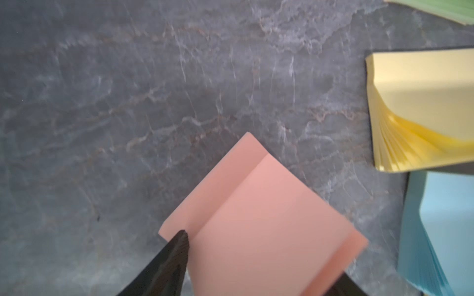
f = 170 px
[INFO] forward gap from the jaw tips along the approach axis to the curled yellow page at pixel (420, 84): 5.7 centimeters
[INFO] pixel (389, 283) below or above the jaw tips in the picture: below
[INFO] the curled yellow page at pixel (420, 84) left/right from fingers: 12.4 centimeters right
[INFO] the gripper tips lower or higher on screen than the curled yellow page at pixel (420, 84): lower
